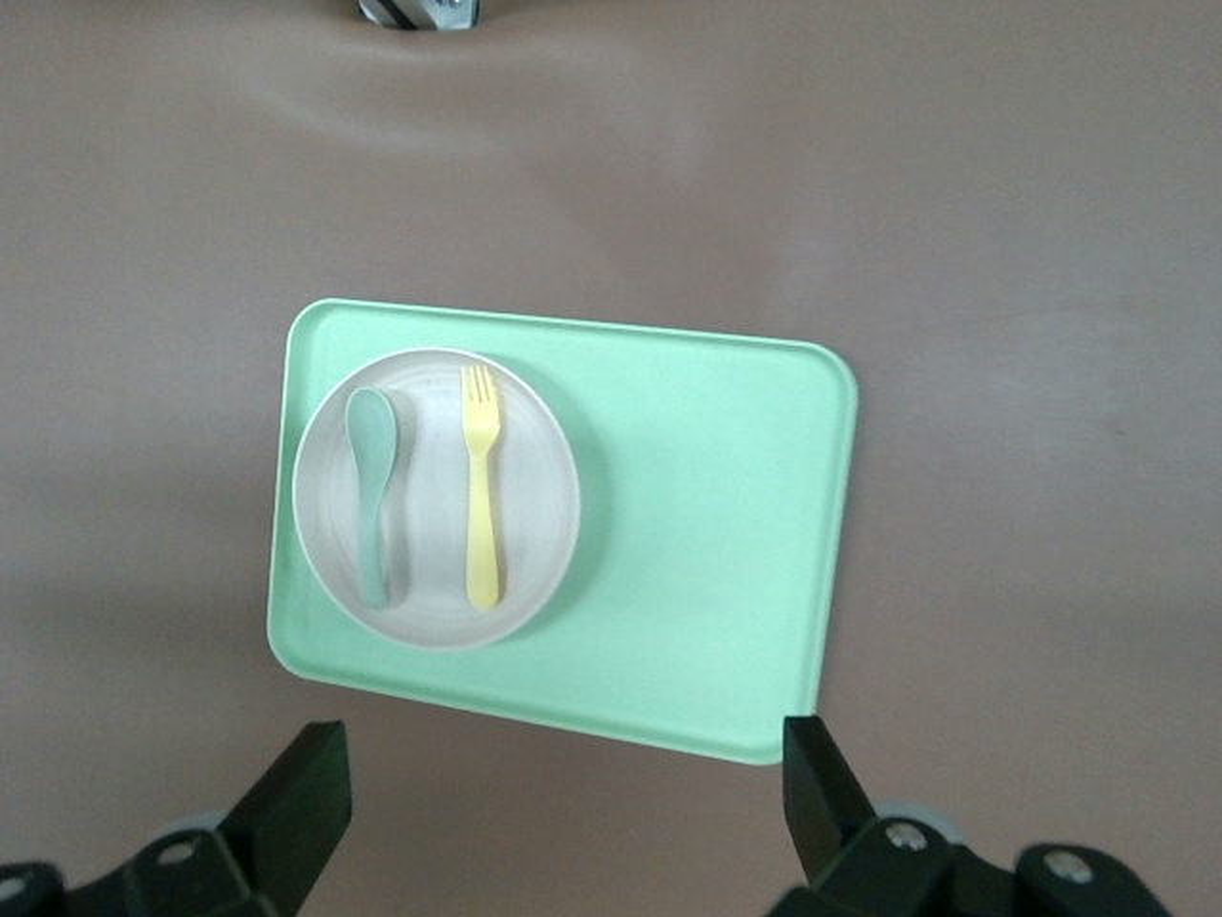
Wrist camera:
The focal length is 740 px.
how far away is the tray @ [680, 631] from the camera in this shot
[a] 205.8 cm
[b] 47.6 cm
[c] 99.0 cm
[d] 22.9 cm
b
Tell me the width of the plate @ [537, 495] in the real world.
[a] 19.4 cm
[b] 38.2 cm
a
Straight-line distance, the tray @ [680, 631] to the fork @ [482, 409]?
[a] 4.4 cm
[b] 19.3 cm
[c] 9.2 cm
b
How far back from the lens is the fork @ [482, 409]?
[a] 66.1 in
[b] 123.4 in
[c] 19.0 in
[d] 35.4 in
c
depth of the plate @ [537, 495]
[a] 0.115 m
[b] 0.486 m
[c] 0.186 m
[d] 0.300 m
b
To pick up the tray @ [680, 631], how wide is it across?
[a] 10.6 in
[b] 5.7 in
a
